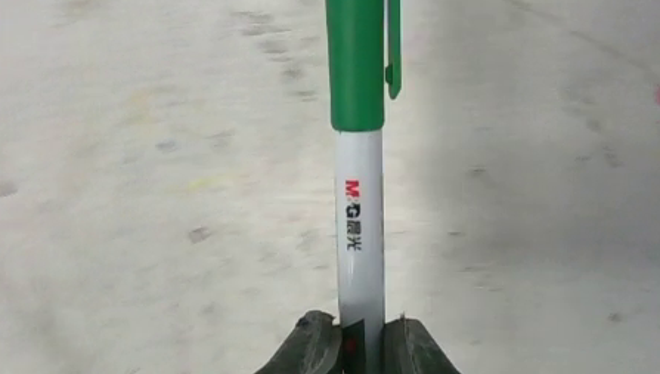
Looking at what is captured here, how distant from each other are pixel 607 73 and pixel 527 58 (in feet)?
0.069

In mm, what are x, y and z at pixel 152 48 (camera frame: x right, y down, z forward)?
(-54, -42, 205)

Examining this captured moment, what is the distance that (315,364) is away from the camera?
101mm

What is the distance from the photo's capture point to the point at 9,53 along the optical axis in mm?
222

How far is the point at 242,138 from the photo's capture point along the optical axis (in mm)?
205

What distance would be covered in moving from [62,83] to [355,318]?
139 millimetres

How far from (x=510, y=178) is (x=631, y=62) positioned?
0.144 ft

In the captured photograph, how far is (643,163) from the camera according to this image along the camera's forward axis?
17.0 cm

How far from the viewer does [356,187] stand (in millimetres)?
132

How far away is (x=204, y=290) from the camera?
0.228 m

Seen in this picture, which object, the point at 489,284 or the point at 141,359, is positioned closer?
the point at 489,284

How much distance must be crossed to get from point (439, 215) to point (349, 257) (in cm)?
6.4

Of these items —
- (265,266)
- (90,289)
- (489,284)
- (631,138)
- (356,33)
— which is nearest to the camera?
(356,33)

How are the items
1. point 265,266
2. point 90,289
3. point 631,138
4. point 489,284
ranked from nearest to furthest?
point 631,138 → point 489,284 → point 265,266 → point 90,289

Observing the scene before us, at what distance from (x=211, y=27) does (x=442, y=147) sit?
0.077 m

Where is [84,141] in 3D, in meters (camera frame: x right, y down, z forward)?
(-0.082, -0.015, 0.223)

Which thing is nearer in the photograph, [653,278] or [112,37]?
[653,278]

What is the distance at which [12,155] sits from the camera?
23.5cm

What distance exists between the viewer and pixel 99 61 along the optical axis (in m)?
0.212

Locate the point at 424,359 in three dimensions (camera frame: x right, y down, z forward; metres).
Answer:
(0.015, 0.028, 0.101)

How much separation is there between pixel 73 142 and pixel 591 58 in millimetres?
167

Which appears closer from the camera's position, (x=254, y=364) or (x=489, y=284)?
(x=489, y=284)

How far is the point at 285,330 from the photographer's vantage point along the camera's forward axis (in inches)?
8.77
